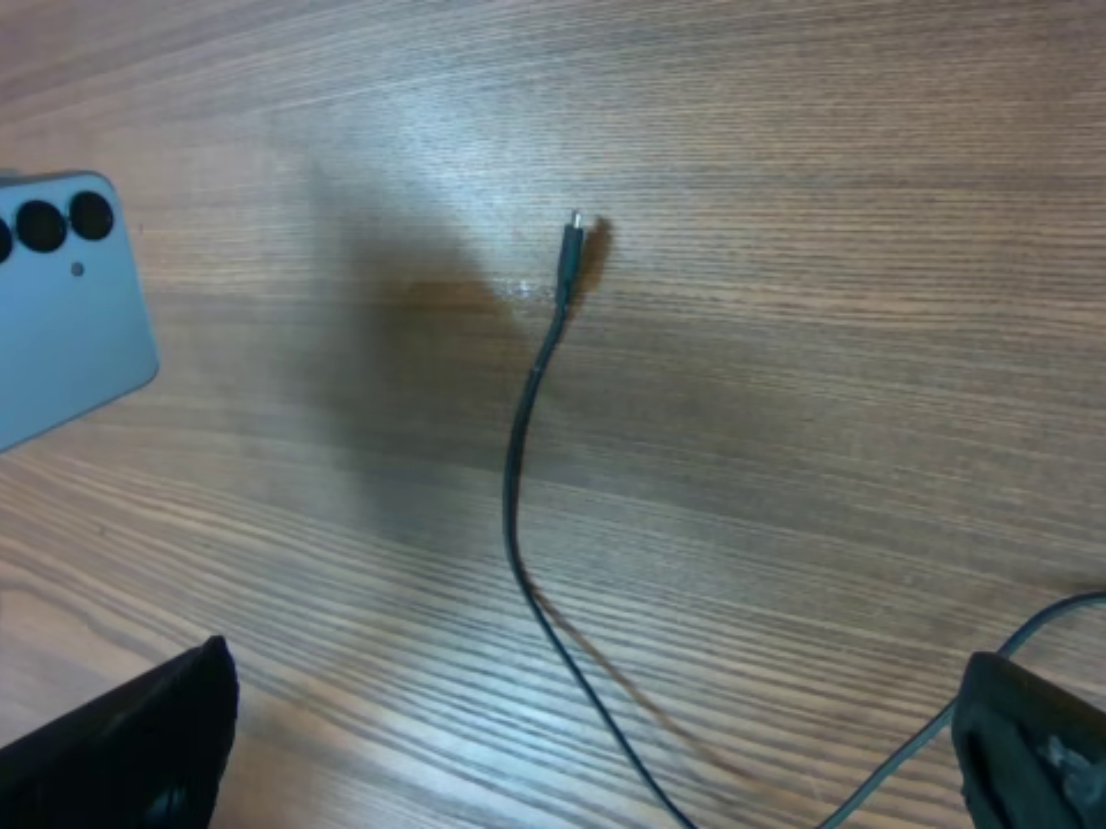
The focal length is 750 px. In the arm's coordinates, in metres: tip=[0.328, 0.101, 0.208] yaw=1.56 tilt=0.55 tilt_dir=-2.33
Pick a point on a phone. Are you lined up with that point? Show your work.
Phone: pixel (12, 344)
Going straight down, the gripper lands at: (823, 471)
Error right in the image ≈ -0.194 m
Error up in the image ≈ 0.046 m
Image right, in the arm's axes = (cos(yaw), sin(yaw)) = (cos(1.56), sin(1.56)) = (0.011, 1.000)
Image up, in the arm's axes = (-sin(yaw), cos(yaw)) = (-1.000, 0.011)
Move = error right * image right + error up * image up = -0.194 * (0.011, 1.000) + 0.046 * (-1.000, 0.011) = (-0.048, -0.193) m
New position = tip + move = (0.328, 0.101) + (-0.048, -0.193) = (0.280, -0.092) m
Length of the move = sqrt((-0.048)^2 + (-0.193)^2) = 0.199 m
Lined up (within 0.02 m)? 0.199 >= 0.02, so no
